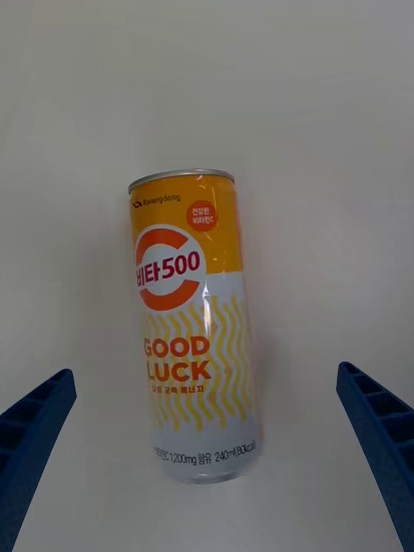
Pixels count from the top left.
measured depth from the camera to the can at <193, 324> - 167 mm
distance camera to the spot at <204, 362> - 166 mm
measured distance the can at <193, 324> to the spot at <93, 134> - 132 mm
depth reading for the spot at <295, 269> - 207 mm
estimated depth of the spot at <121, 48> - 225 mm
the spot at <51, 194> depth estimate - 228 mm
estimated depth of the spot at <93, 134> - 226 mm
